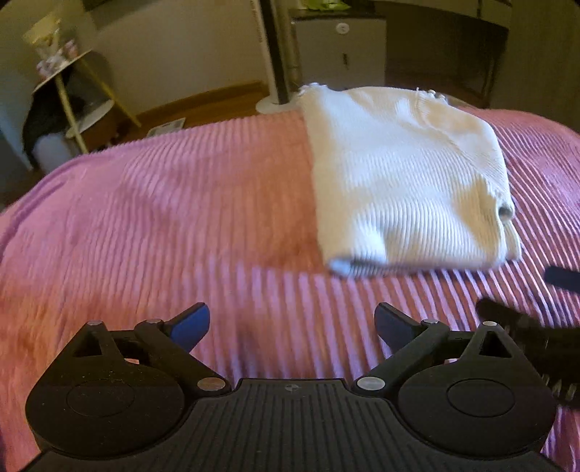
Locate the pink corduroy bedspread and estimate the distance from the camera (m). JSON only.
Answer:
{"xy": [181, 218], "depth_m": 0.269}

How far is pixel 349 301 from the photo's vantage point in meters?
0.198

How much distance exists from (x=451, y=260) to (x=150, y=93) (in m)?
1.920

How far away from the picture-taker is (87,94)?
48.88 inches

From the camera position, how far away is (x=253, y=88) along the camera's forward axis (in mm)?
1529

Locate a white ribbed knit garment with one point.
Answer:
[406,174]

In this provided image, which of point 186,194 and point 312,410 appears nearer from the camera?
point 312,410

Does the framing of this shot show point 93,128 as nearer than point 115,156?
No

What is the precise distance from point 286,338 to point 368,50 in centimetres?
129.0

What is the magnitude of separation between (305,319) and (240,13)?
5.518ft

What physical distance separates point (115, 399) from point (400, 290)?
197mm

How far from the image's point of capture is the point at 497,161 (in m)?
0.215

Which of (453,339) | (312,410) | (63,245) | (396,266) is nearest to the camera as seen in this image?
(312,410)

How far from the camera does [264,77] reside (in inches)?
59.20

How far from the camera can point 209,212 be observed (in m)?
0.269

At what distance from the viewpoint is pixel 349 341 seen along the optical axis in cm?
18.1

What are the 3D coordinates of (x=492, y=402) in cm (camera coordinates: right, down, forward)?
(4.9, 3.8, 4.4)

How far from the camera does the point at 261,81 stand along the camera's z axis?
1.505 meters

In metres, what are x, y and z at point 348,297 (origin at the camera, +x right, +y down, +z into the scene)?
(0.045, 0.040, 0.200)
